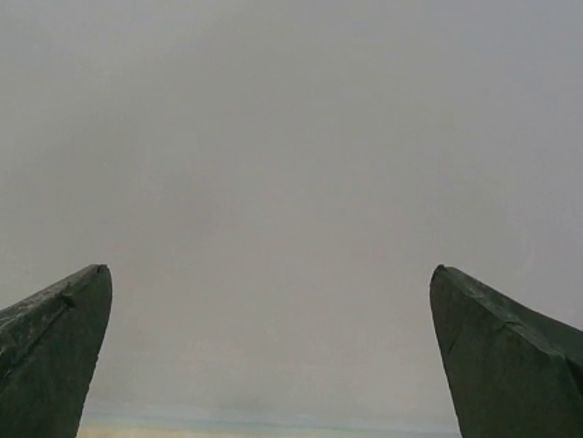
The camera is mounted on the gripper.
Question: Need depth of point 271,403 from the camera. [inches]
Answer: 24.9 inches.

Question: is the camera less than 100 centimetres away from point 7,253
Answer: Yes.

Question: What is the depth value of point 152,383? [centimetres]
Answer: 60.3 centimetres.

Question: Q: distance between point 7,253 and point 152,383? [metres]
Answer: 0.220 metres.

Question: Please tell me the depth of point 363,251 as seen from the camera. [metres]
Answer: 0.499 metres.

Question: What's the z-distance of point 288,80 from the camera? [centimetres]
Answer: 39.2 centimetres.

